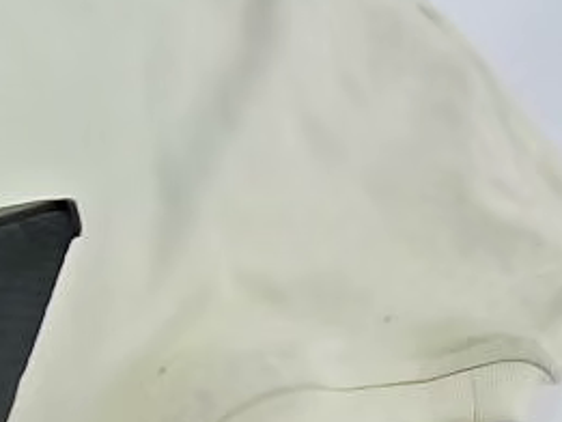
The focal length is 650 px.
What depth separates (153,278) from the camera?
0.624 ft

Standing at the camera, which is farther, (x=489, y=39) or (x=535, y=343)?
(x=489, y=39)

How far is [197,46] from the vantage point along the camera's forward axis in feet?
0.79

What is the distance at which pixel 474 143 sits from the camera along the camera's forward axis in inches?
10.23

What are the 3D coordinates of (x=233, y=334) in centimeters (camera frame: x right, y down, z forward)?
(-1.2, 3.3, 18.2)

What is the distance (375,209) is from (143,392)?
0.10 metres

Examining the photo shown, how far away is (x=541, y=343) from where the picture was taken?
0.674ft

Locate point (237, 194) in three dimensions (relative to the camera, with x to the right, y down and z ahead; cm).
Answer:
(-1.3, -0.5, 21.4)

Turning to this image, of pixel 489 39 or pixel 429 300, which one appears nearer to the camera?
pixel 429 300

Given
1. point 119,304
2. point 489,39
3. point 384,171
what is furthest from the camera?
point 489,39

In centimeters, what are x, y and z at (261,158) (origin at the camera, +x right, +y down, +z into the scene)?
(-0.6, -1.8, 22.4)

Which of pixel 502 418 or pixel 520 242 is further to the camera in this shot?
pixel 520 242

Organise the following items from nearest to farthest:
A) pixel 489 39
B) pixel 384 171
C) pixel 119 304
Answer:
pixel 119 304
pixel 384 171
pixel 489 39

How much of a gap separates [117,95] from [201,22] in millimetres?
48

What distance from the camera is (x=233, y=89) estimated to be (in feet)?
0.77

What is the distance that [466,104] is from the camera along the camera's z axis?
0.881ft

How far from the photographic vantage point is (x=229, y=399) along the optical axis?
0.17 meters

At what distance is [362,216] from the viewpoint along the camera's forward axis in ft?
0.73

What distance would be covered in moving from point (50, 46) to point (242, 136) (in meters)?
0.06

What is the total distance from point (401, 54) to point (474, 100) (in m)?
0.04

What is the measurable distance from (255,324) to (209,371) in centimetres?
1.9

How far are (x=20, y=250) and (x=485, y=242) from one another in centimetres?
17.6

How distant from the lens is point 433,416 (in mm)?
180
